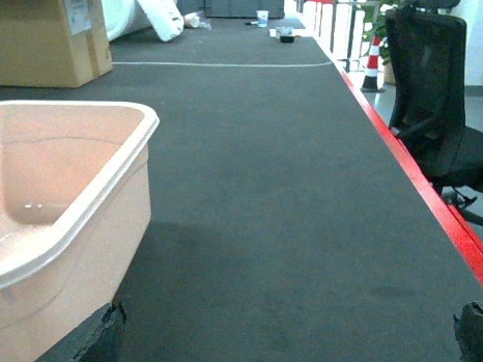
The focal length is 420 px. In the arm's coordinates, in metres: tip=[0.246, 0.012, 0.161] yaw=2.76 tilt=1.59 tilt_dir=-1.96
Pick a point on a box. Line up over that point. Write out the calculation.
Box: at (37, 263)
Where the gripper would land: below the picture
Error right in the picture ~ -0.132 m
Error up in the picture ~ 0.116 m
Picture right, in the arm's axes = (cos(yaw), sin(yaw)) = (cos(2.76), sin(2.76)) = (-0.928, 0.372)
Picture up, in the arm's axes = (-sin(yaw), cos(yaw)) = (-0.372, -0.928)
Move = error right * picture right + error up * picture up = -0.132 * (-0.928, 0.372) + 0.116 * (-0.372, -0.928) = (0.079, -0.157) m
Goal = tip + move = (0.246, 0.012) + (0.079, -0.157) = (0.325, -0.145) m
Length of the move = sqrt(0.079**2 + (-0.157)**2) = 0.176 m
Lined up to begin with (within 0.02 m)? 0.176 >= 0.02, so no
